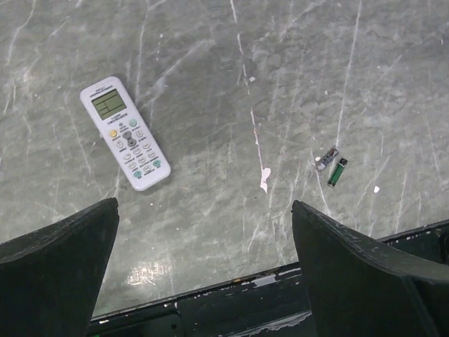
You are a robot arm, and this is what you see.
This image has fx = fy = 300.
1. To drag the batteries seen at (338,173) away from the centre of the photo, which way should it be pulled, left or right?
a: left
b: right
b
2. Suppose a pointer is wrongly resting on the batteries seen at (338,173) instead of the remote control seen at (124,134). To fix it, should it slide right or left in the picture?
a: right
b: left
b
